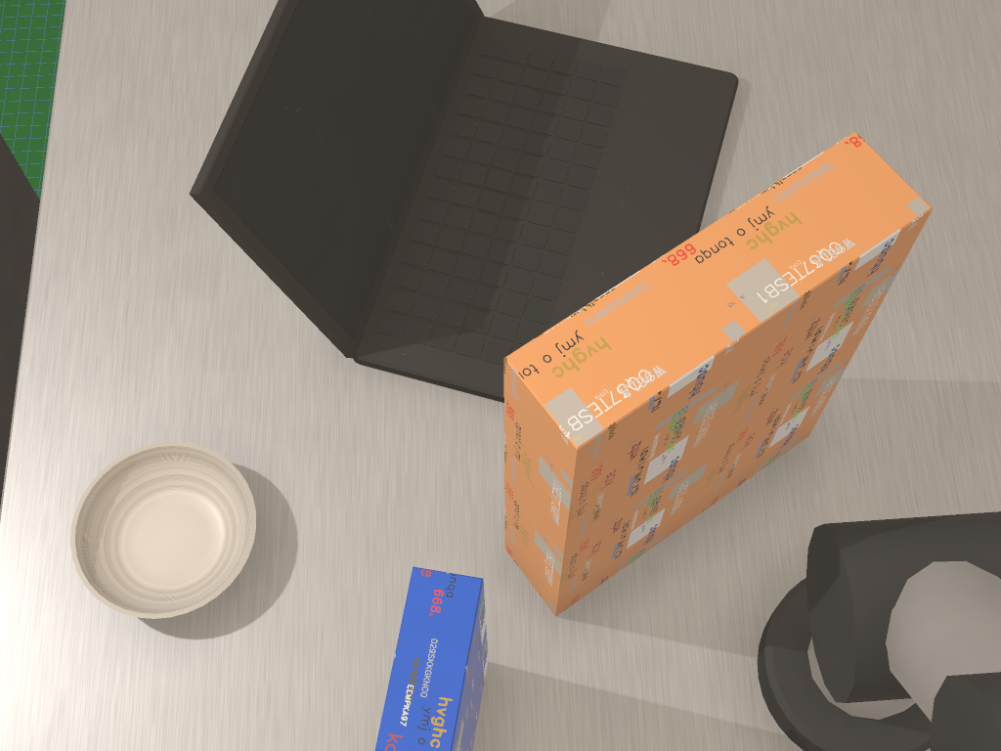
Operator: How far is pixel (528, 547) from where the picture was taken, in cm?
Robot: 78.8 centimeters or so.
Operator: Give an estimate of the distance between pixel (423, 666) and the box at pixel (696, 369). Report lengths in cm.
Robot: I'd say 19.6 centimeters.
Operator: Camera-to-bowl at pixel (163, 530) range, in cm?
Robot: Roughly 85.9 centimeters.
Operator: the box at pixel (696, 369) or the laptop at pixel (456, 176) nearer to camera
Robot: The box is closer.
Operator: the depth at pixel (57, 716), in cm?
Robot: Depth: 81.3 centimeters.
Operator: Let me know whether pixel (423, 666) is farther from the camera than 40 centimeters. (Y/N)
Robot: Y.
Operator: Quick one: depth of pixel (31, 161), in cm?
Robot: I'd say 204.2 centimeters.
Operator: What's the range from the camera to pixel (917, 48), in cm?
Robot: It's roughly 102.5 centimeters from the lens.
